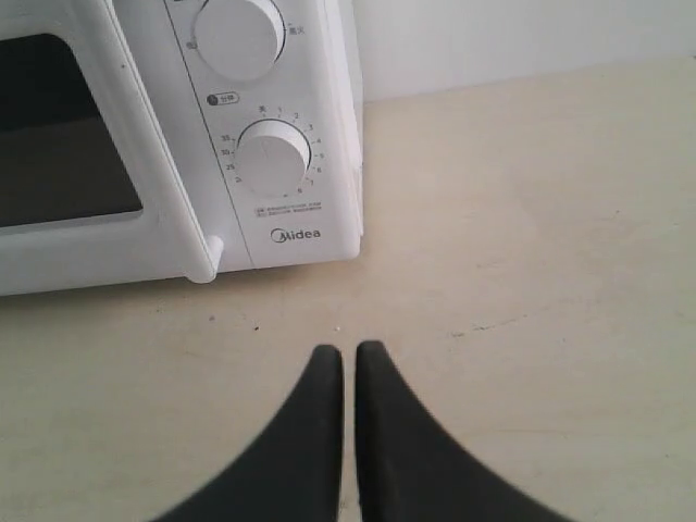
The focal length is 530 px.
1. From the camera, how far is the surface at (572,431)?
roughly 28.5 centimeters
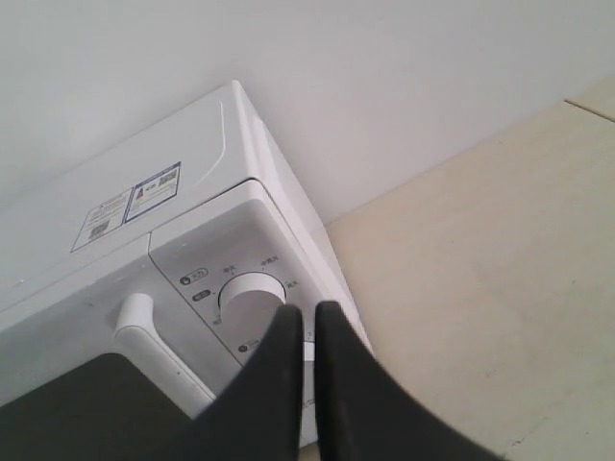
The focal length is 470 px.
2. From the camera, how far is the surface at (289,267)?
roughly 32.4 centimeters
